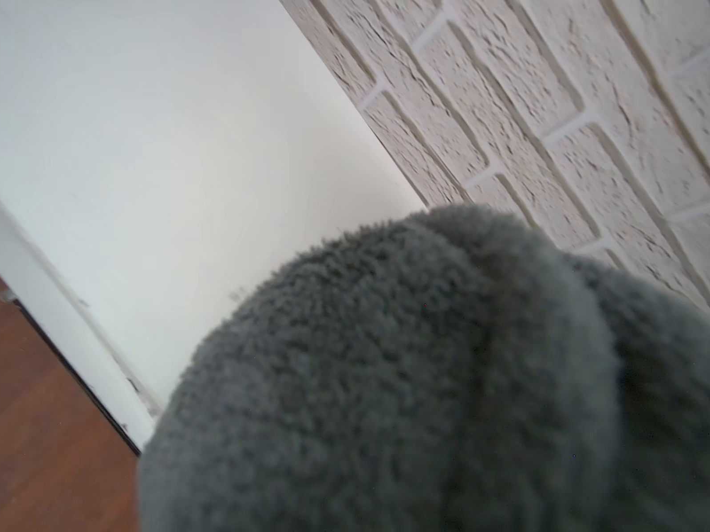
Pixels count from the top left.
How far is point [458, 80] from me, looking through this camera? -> about 0.376 metres
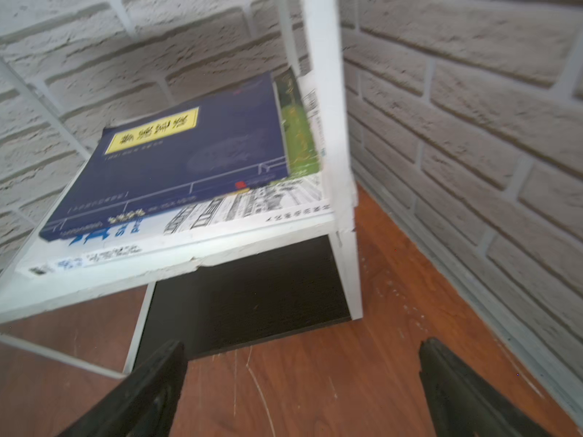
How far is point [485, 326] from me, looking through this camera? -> about 0.255 metres
